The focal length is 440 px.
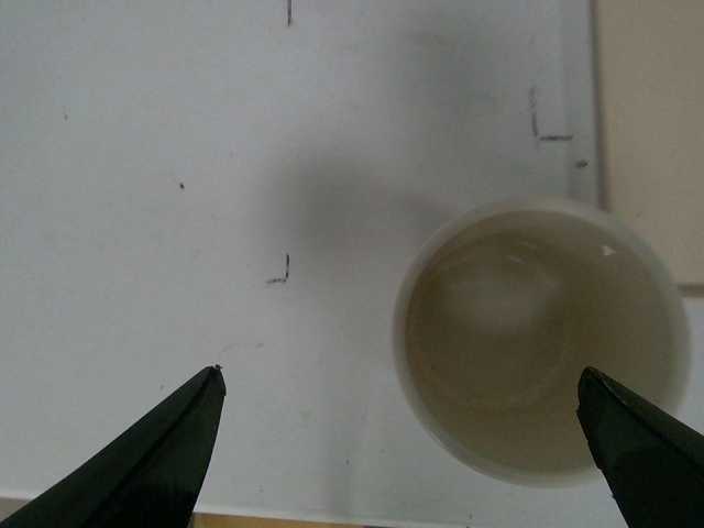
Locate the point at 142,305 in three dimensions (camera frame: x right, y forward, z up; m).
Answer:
(-0.115, 0.241, -0.019)

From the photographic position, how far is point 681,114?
0.225 m

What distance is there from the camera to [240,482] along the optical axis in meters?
0.228

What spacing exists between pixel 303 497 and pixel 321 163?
0.582 feet

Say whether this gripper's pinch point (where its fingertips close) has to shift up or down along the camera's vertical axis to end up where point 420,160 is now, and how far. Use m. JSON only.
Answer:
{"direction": "up", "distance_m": 0.081}

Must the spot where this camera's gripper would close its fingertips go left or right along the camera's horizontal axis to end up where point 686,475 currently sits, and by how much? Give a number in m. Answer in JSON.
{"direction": "right", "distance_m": 0.046}

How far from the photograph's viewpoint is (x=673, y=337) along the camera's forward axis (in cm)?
14.0

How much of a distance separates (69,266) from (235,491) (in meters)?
0.155

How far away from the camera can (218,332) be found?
23.6cm

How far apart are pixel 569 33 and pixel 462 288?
15.3 centimetres

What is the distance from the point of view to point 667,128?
0.226 metres

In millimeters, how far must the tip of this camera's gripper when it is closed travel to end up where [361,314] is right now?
129

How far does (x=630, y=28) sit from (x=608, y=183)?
8.7 centimetres

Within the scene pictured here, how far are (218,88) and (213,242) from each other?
0.297 feet

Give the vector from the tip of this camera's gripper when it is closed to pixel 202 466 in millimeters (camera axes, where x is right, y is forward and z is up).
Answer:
(-40, -11, -19)

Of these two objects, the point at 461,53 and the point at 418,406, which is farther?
the point at 461,53

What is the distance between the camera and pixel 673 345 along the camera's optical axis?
0.140m

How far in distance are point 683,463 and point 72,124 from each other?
312mm

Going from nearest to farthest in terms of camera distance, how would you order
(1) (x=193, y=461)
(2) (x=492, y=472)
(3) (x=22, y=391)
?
(1) (x=193, y=461) < (2) (x=492, y=472) < (3) (x=22, y=391)

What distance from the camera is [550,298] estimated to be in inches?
8.60

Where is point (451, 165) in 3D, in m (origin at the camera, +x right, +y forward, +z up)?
(0.054, 0.237, 0.057)

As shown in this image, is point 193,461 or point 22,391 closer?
point 193,461

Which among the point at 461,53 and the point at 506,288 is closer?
the point at 506,288

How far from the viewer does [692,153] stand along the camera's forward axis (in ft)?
0.731

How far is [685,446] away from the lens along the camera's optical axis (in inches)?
2.88

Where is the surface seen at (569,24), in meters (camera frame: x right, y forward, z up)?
(0.119, 0.238, 0.135)

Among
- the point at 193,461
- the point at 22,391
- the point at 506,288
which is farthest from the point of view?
the point at 22,391
